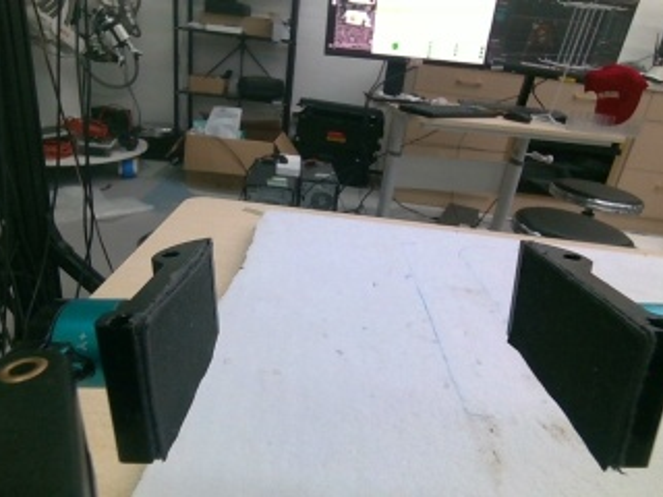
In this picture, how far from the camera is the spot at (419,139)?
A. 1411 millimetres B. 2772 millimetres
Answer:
B.
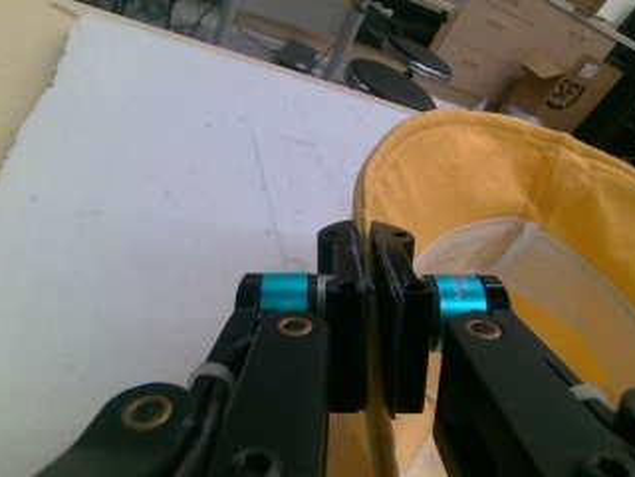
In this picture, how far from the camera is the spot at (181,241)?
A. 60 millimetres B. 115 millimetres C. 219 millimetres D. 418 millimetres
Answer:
C.
